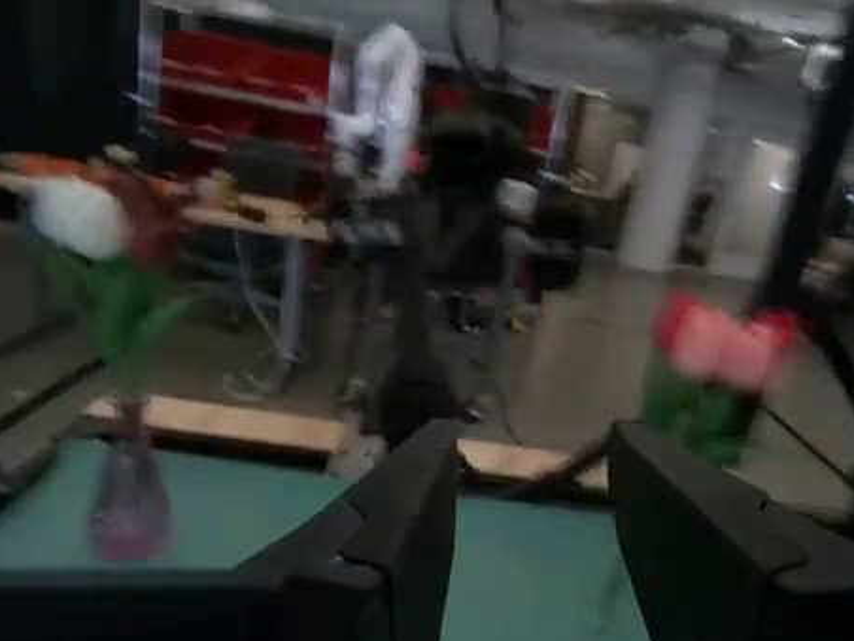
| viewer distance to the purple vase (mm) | 533 |
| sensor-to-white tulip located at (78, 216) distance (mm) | 405 |
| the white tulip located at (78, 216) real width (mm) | 46 |
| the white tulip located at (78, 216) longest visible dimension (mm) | 70 |
